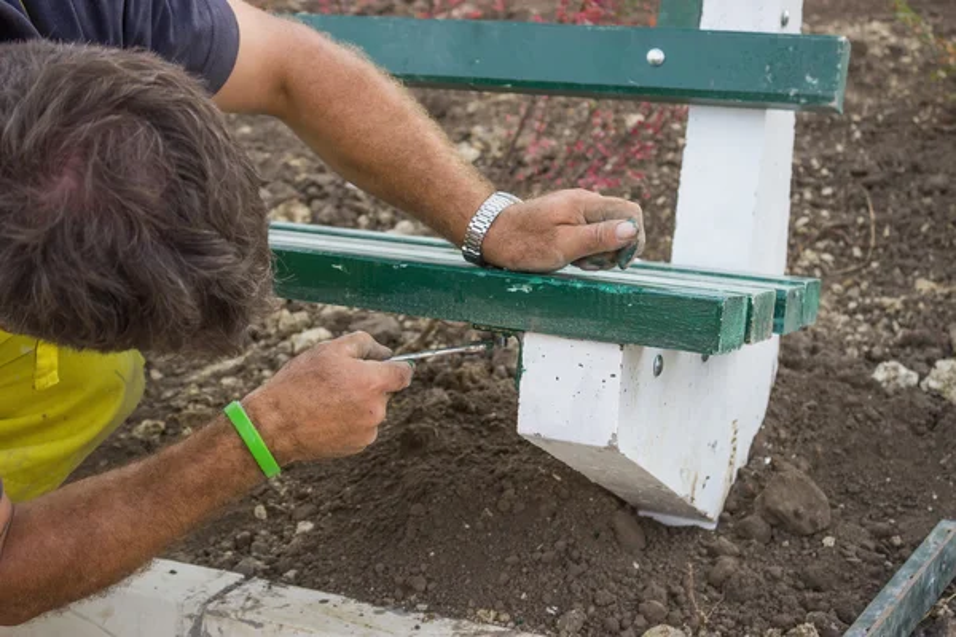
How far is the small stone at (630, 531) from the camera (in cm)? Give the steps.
Endpoints: (615, 512), (640, 551)
Real size ≈ 8.5 cm
Size in the image = sqrt((640 - 615)^2 + (551 - 512)^2) = 46 px
Focal length ≈ 1340 px
Distance = focal length * real size / size in the image = 1340 * 8.5 / 46 = 247.6 cm
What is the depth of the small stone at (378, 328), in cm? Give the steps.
Endpoints: (352, 322), (398, 340)
Real size ≈ 12.0 cm
Size in the image = sqrt((398 - 352)^2 + (340 - 322)^2) = 49 px
Distance = focal length * real size / size in the image = 1340 * 12.0 / 49 = 328.2 cm
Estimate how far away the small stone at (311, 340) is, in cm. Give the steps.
Endpoints: (292, 350), (331, 332)
Real size ≈ 10.5 cm
Size in the image = sqrt((331 - 292)^2 + (350 - 332)^2) = 43 px
Distance = focal length * real size / size in the image = 1340 * 10.5 / 43 = 327.2 cm
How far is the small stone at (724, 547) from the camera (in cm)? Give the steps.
Endpoints: (706, 548), (739, 548)
Real size ≈ 5.9 cm
Size in the image = 739 - 706 = 33 px
Distance = focal length * real size / size in the image = 1340 * 5.9 / 33 = 239.6 cm
